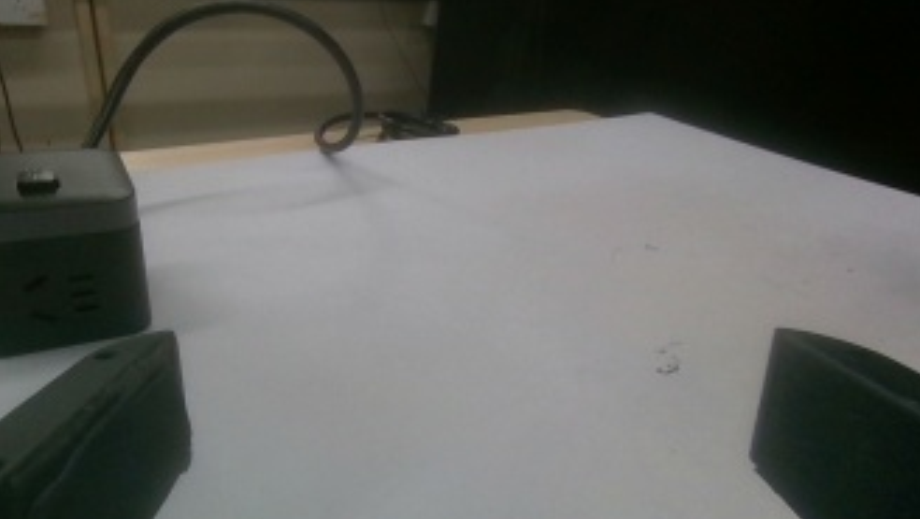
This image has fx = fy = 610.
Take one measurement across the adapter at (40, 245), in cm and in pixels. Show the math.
True span ≈ 7.6 cm
Edge pixels: (25, 153), (58, 346)
Span in pixels = √((58 - 25)² + (346 - 153)²) = 196 px
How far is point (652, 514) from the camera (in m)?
0.191
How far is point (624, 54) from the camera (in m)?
1.134
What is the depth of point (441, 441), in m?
0.209
